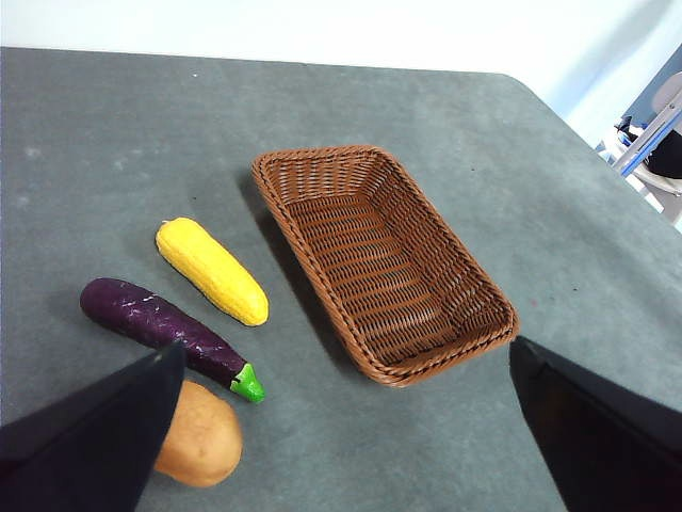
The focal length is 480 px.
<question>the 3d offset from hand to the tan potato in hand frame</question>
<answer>Left 10.0 cm; down 16.5 cm; forward 14.3 cm</answer>
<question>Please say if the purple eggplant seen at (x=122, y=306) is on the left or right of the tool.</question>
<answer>Left</answer>
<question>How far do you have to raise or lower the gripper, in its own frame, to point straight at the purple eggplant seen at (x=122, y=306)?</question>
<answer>Down 10.2 cm</answer>
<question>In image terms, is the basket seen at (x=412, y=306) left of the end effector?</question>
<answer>No</answer>
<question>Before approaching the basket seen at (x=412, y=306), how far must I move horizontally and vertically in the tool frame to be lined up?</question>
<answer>Right 7.1 cm; down 16.8 cm</answer>
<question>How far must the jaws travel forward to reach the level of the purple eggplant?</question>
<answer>23.5 cm</answer>
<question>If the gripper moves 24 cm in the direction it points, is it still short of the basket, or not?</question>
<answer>Yes</answer>
